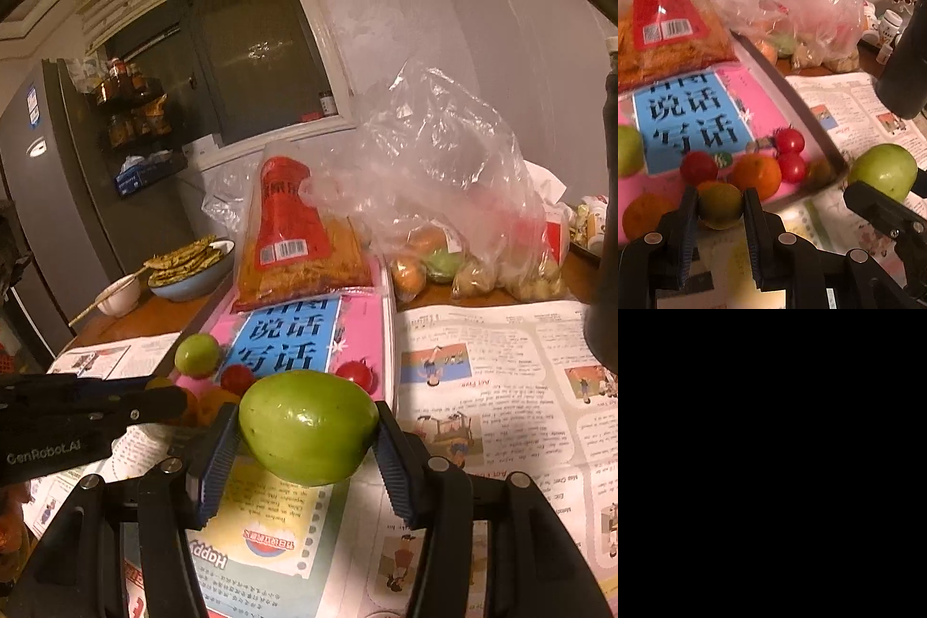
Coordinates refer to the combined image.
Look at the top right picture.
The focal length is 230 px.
How far is the red snack packet at (x=663, y=25) located from the small green-orange fruit at (x=720, y=205), in cm? -> 22.5 cm
How far is point (x=717, y=216) located from point (x=758, y=96), in cm? -> 20.5 cm
How far is the green fruit at (x=620, y=150) located from point (x=888, y=113), in cm? -> 39.2 cm
How far is point (x=858, y=112) located from point (x=825, y=136), in cm? -> 13.9 cm
How far is point (x=837, y=125) located from point (x=727, y=156), in cm? -> 15.8 cm
What's farther from the viewpoint: point (x=825, y=136) or the small green-orange fruit at (x=720, y=205)? -> point (x=825, y=136)
Tell me the distance from the camera to the red snack packet at (x=663, y=25). I need it in cm. -> 21.8 cm
distance from camera to the green fruit at (x=620, y=150), in cm? -> 15.9 cm
